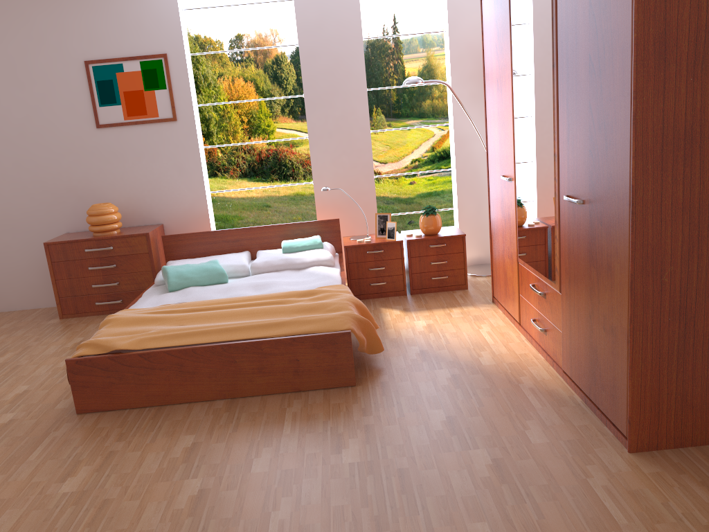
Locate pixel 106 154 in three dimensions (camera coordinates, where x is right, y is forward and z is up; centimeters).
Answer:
(-202, 498, 91)

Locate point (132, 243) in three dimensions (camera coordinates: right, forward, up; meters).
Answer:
(-1.72, 4.75, 0.17)

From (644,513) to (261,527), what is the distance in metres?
1.27

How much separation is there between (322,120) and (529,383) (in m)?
2.88

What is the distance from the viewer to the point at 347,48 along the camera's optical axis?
487 centimetres

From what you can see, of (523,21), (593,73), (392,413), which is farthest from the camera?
(523,21)

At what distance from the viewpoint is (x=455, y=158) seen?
5.10 metres

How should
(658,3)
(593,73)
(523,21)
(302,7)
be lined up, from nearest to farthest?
(658,3), (593,73), (523,21), (302,7)

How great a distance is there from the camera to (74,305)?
191 inches

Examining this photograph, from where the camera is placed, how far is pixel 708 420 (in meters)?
2.31

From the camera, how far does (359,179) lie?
5.11m

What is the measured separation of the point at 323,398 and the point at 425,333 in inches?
39.1

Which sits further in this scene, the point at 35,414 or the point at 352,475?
the point at 35,414

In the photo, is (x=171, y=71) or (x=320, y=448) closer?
(x=320, y=448)

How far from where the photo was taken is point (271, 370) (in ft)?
10.2

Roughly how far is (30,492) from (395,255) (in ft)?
9.26

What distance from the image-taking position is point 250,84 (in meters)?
6.89

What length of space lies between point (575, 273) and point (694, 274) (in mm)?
576

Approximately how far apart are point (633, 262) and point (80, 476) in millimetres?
2318

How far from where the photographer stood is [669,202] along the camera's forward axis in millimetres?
2113

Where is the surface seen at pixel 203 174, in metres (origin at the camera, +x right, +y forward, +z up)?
(-1.25, 5.05, 0.75)

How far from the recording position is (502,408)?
277 cm

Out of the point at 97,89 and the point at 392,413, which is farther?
the point at 97,89
